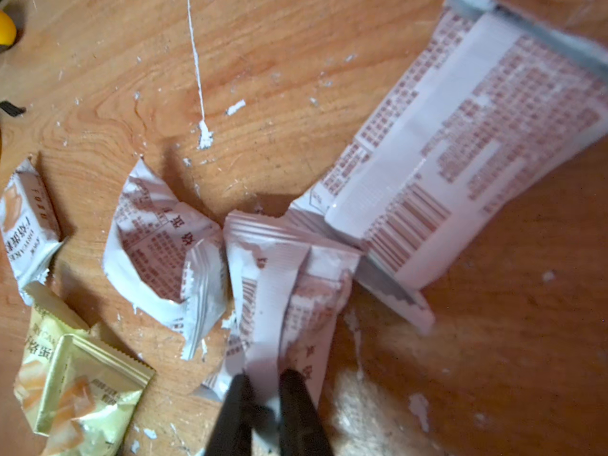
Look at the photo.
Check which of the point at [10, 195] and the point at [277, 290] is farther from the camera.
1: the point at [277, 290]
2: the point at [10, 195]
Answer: 2: the point at [10, 195]
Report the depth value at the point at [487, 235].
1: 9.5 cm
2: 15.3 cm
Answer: 1: 9.5 cm
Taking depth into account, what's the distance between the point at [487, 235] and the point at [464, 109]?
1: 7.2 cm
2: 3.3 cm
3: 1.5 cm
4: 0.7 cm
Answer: 2: 3.3 cm
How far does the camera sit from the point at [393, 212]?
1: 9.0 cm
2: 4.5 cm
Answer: 1: 9.0 cm
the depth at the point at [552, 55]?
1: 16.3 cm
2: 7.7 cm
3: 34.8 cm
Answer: 2: 7.7 cm
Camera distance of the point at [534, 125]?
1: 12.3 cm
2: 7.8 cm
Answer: 2: 7.8 cm
